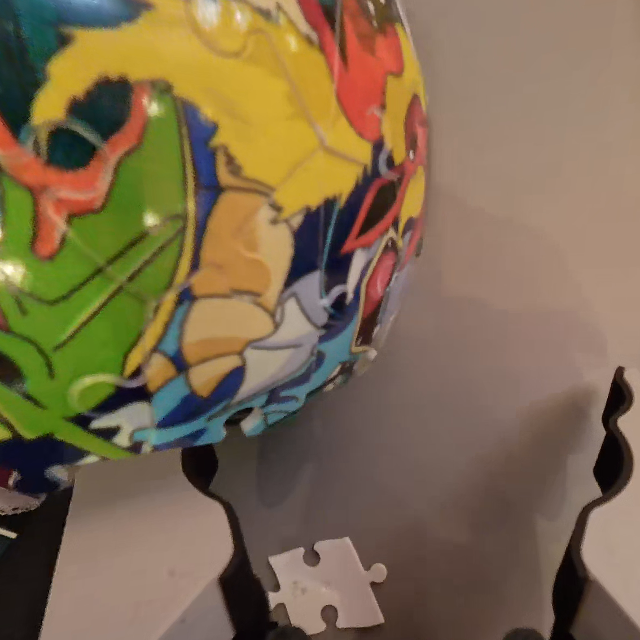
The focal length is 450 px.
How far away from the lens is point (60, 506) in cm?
8.3

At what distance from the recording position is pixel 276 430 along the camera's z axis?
6.03 inches

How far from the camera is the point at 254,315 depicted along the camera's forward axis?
5.8 cm

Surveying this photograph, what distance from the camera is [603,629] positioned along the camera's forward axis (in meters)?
0.053

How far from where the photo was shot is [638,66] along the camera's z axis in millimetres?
171

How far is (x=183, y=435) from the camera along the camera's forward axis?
0.213 feet

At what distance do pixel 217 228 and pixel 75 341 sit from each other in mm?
18

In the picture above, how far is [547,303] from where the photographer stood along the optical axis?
0.150 metres

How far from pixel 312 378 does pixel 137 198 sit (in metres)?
0.035

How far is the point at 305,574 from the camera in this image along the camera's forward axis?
13.7 centimetres

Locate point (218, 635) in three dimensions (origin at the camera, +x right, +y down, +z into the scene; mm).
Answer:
(-15, 48, 65)

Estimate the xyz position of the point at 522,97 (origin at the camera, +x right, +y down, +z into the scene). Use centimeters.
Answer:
(7.8, -8.1, 17.6)

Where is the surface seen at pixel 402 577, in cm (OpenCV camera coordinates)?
(2.6, 8.3, 13.1)

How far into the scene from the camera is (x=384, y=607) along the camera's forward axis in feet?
0.425
